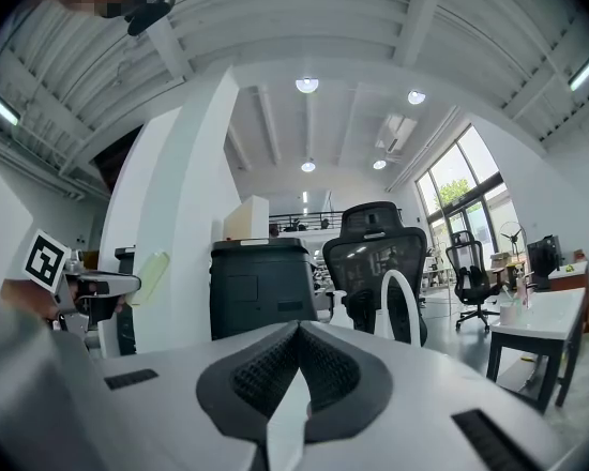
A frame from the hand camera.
What is the distance between the camera and the surface at (412, 173)? Answer in cm. No need to be exact.
approx. 563cm
In terms of depth, which comes first from the camera: the surface at (190, 145) or the surface at (364, 309)?
the surface at (190, 145)
Camera-to-surface at (207, 288) range? Answer in cm. No need to be exact.
approx. 66cm
